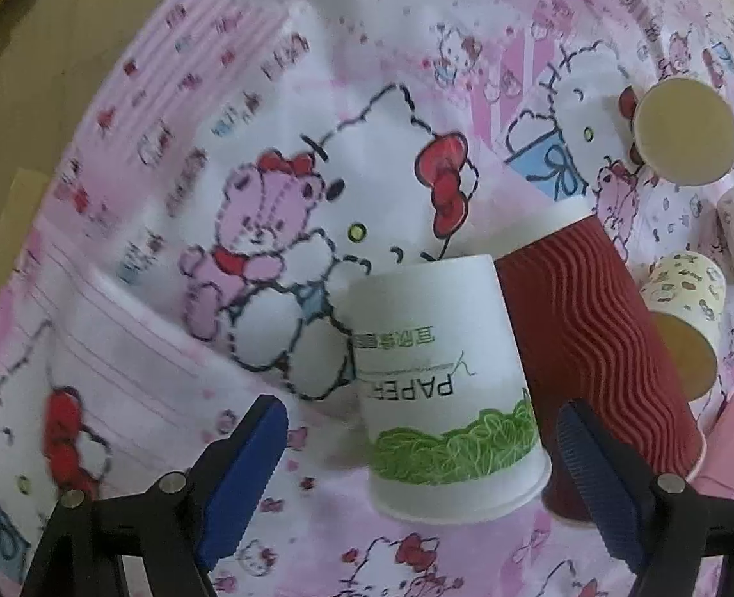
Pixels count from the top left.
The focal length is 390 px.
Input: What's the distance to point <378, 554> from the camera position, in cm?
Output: 16 centimeters
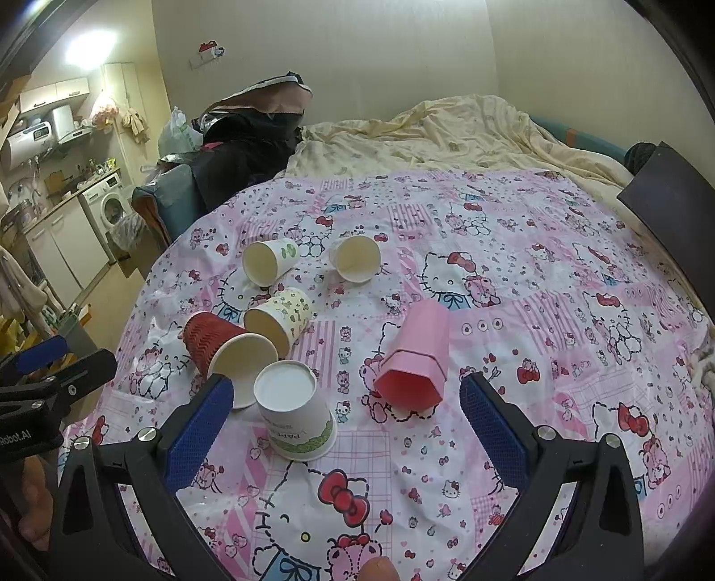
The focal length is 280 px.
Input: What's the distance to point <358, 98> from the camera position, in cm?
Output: 129 centimeters
